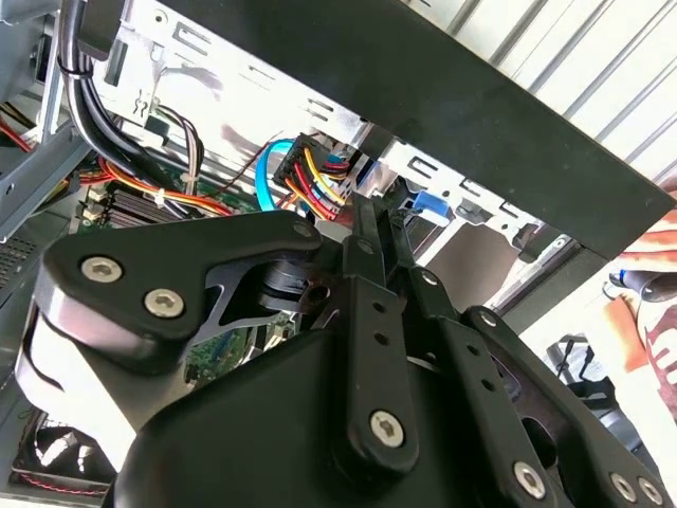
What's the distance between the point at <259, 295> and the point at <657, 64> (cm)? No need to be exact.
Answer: 36
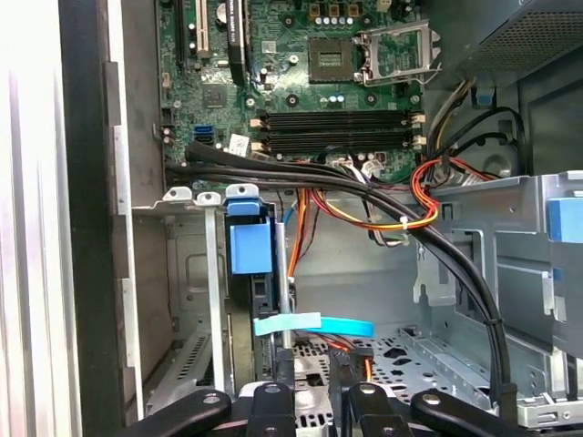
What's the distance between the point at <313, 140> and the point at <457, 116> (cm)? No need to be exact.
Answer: 15
